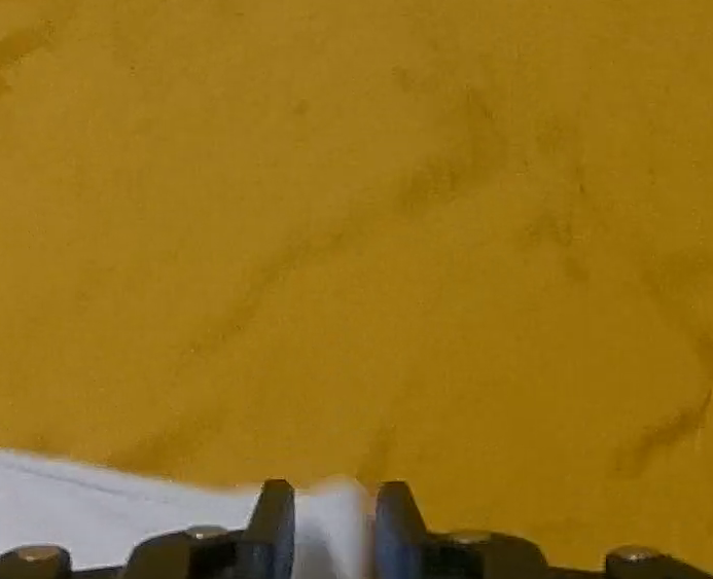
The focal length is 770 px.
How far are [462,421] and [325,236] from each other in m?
0.116

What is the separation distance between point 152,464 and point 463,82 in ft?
0.896

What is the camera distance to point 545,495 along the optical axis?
186mm

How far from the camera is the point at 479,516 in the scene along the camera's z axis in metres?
0.186

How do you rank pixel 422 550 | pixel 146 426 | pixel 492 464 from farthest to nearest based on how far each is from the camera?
pixel 146 426
pixel 492 464
pixel 422 550

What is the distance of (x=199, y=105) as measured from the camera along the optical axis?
18.21 inches

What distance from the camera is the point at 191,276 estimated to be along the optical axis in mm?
304

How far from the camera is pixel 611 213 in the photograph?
0.280 metres

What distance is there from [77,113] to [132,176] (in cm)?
15.8

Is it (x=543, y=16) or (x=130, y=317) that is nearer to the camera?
(x=130, y=317)

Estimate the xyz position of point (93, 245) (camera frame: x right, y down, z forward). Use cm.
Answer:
(-12.3, -2.1, 34.6)

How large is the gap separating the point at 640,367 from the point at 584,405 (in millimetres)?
22

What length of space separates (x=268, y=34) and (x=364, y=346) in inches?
14.97

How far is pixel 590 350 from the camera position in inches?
8.82

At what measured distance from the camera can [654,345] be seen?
22.0 centimetres

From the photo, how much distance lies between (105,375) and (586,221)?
184 mm

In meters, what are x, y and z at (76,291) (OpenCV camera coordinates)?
(-0.120, 0.000, 0.317)

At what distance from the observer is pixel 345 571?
158mm

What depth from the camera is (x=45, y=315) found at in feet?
1.005

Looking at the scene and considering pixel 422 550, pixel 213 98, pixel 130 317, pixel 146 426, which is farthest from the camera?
pixel 213 98

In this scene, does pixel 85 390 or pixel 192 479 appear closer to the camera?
pixel 192 479

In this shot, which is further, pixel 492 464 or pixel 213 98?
pixel 213 98

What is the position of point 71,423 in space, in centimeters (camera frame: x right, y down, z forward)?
(-9.7, 4.5, 24.8)
